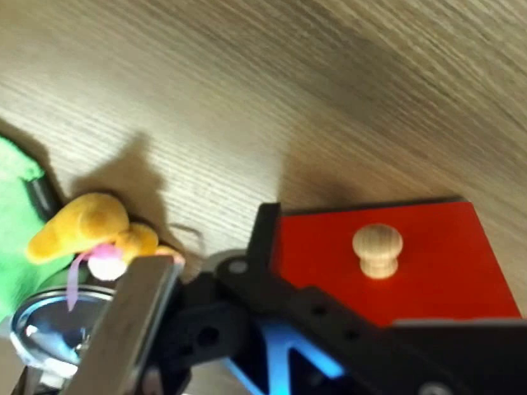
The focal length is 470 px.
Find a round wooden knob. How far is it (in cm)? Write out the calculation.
Position in the image: (378, 238)
Endpoints: (377, 224), (377, 278)
Size in pixels = 278 - 224 = 54 px
Real size ≈ 2.6 cm
Distance = focal length · real size / size in pixels = 470 · 2.6 / 54 = 22.6 cm
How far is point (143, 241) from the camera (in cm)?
26.9
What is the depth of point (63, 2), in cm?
21.0
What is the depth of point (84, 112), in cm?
24.1
